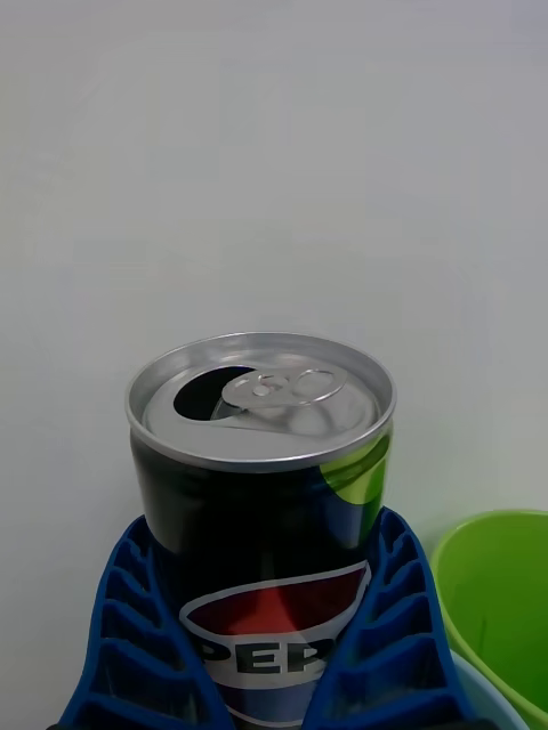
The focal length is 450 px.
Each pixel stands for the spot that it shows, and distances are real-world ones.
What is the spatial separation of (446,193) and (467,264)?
0.041 metres

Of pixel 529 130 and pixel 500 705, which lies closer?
pixel 500 705

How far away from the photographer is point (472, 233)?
0.827 feet

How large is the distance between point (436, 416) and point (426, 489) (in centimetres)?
5.3

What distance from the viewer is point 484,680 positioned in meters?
0.221

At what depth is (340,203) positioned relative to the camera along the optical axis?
23.7cm

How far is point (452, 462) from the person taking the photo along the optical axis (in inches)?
11.83

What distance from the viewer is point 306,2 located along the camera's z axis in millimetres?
223

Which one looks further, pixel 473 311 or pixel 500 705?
pixel 473 311

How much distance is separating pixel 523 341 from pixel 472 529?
0.452ft

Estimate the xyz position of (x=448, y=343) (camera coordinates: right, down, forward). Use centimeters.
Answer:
(10.4, -1.4, 26.4)

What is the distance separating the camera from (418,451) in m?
0.279

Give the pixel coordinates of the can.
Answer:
[264, 479]

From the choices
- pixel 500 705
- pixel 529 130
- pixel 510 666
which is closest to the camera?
pixel 500 705

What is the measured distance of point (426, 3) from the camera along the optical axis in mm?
233

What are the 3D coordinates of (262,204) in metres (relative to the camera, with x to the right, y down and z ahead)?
(-0.005, -0.084, 0.230)

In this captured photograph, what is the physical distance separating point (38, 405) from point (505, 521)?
320 mm

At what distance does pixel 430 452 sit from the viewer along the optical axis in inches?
11.24
